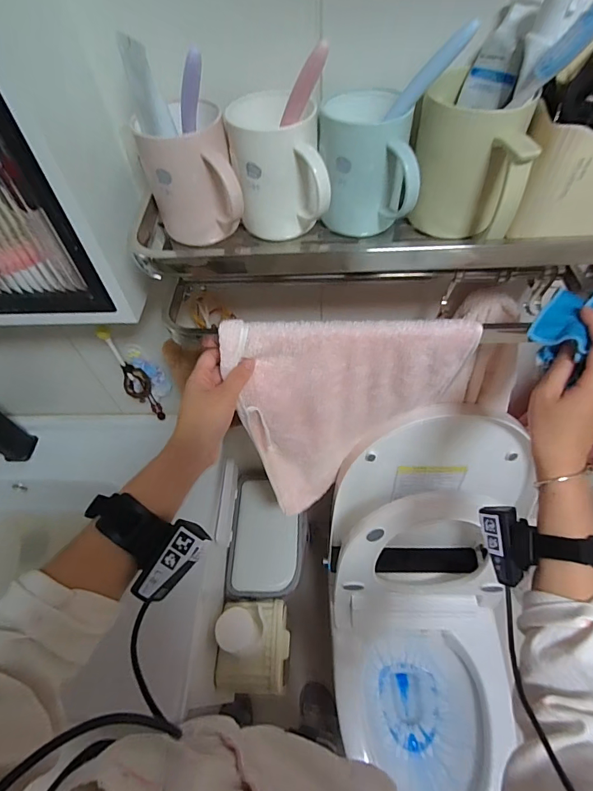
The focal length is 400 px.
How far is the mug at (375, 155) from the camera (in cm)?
35.9
